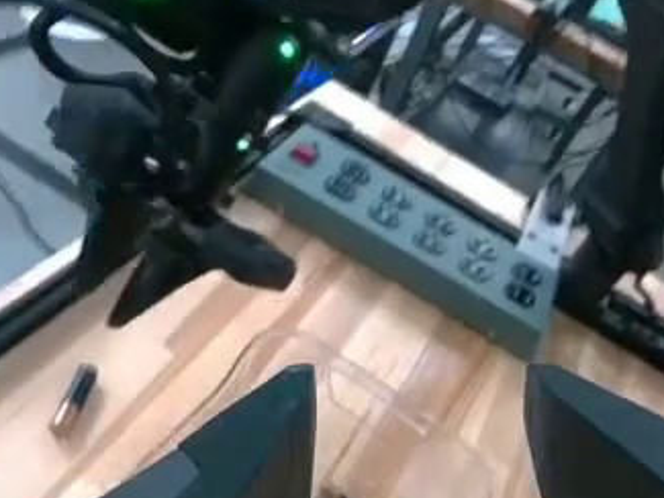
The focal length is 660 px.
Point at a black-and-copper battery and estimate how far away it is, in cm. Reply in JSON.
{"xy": [76, 396], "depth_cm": 43.1}
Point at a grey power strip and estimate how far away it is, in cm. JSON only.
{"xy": [340, 194], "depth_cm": 65.1}
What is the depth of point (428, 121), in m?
2.508
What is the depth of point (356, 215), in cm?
63.8
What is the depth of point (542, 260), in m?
0.730
